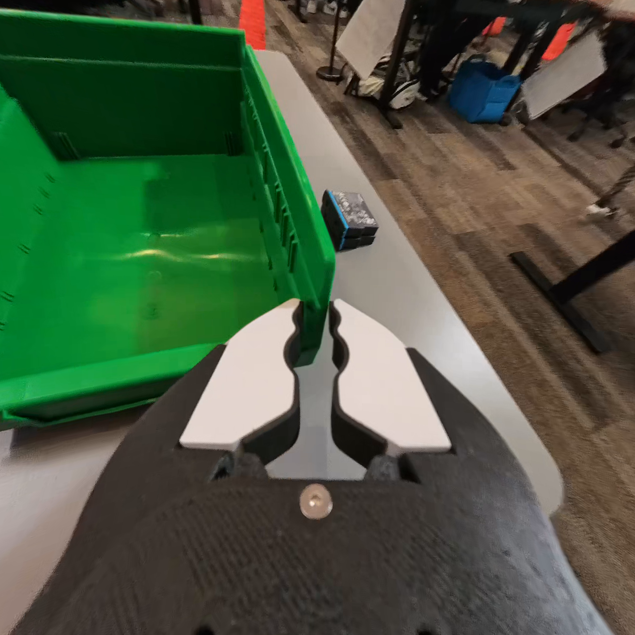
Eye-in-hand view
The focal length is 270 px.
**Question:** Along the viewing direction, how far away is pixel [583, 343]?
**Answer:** 113.0 cm

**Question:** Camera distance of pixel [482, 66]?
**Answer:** 211.2 cm

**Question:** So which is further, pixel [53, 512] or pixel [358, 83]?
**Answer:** Pixel [358, 83]

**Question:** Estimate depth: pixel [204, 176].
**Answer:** 28.2 cm

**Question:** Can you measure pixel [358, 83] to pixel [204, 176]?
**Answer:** 252.9 cm

